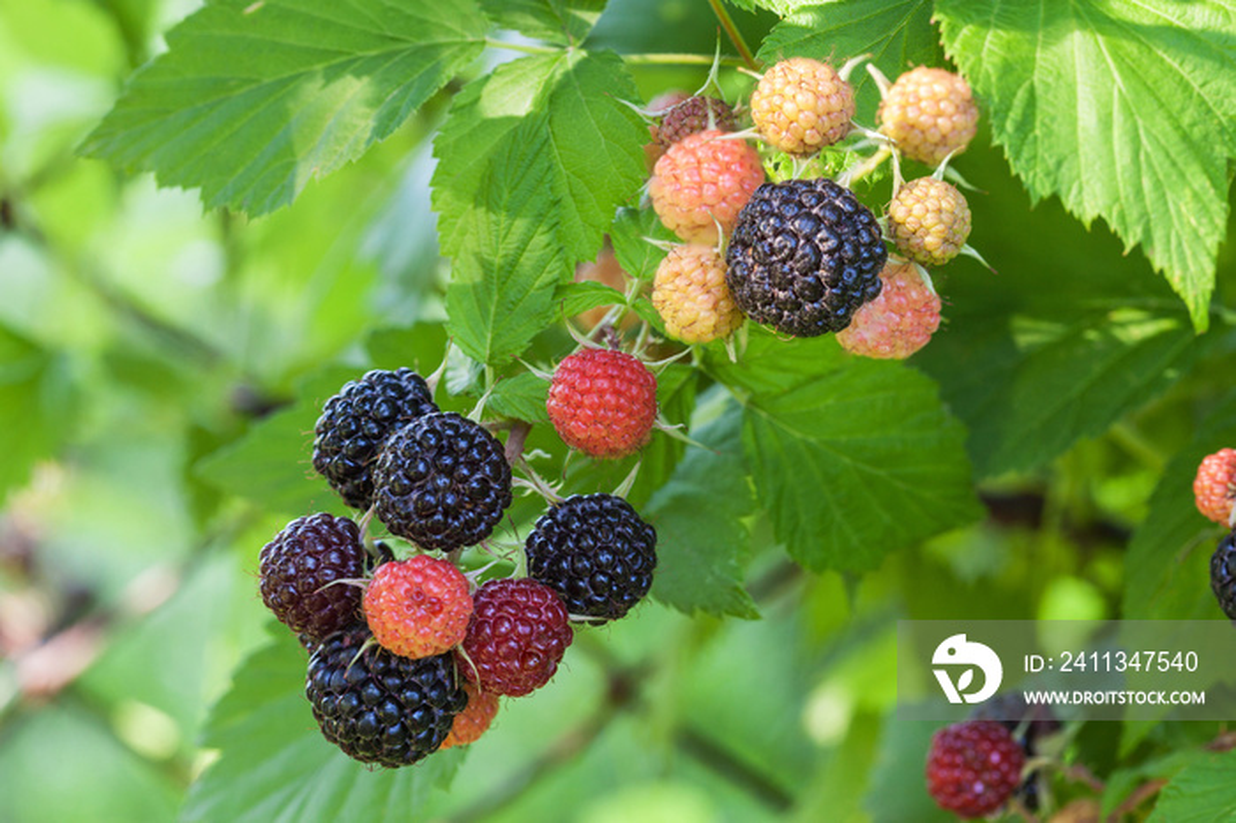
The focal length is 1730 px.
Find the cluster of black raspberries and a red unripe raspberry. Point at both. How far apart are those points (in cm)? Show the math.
Cluster of black raspberries: at (424, 606), depth ≈ 14.9 cm
Red unripe raspberry: at (514, 636), depth ≈ 15.3 cm
Difference in the image plane ≈ 0.8 cm
Depth difference = 15.3 - 14.9 = 0.4 cm
Straight-line distance = √(difference in the image plane² + depth difference²) = √(0.8² + 0.4²) = 0.9 cm
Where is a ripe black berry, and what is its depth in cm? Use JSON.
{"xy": [804, 256], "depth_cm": 14.4}
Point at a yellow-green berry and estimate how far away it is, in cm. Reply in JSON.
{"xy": [929, 113], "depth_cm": 14.7}
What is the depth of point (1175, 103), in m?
0.159
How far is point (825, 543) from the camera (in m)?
0.196
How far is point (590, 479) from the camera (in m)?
0.179
